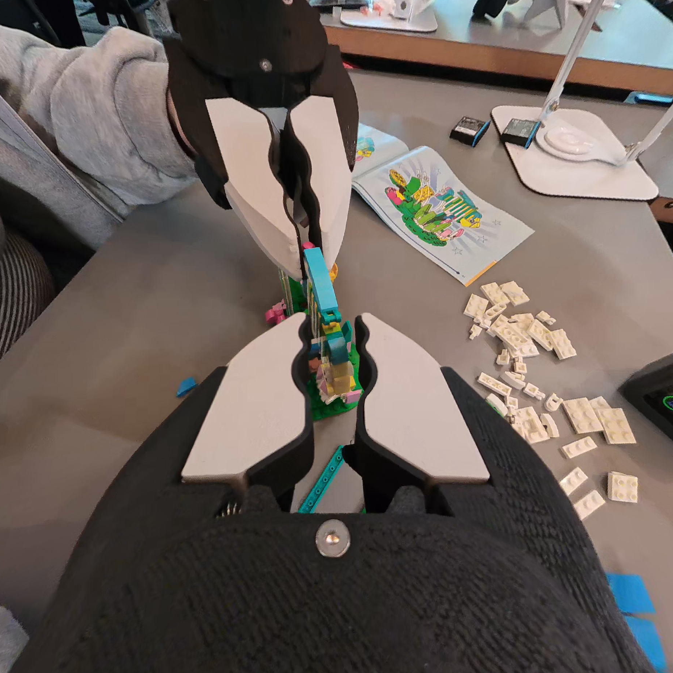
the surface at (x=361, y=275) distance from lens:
28.4 cm
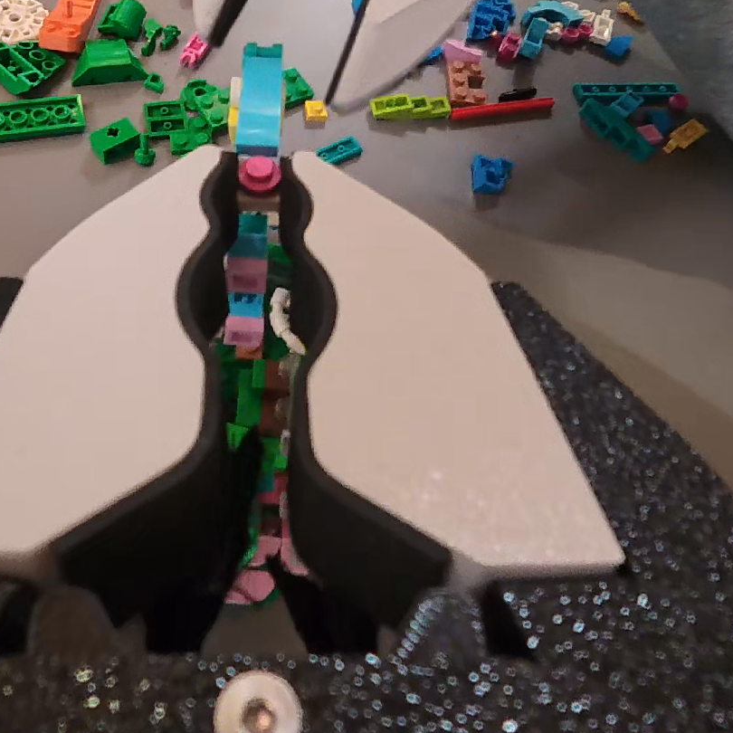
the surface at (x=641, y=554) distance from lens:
7.4 cm
